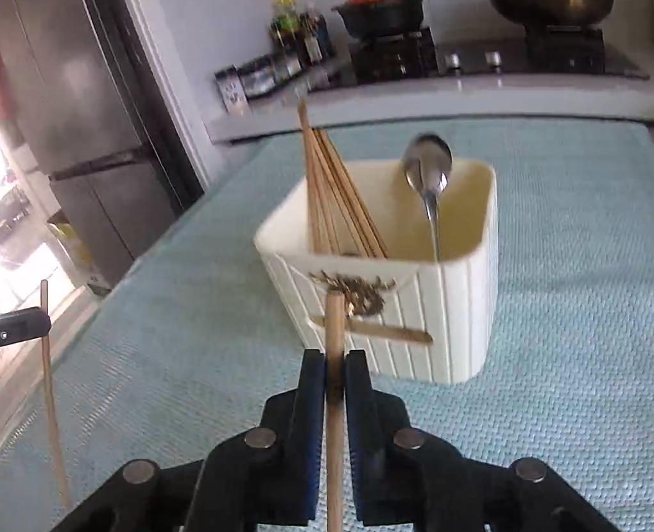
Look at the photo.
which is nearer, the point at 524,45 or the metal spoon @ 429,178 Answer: metal spoon @ 429,178
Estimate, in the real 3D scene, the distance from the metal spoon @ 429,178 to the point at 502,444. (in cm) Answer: 20.7
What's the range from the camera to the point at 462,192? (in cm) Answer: 29.4
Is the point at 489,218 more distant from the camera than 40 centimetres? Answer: Nope
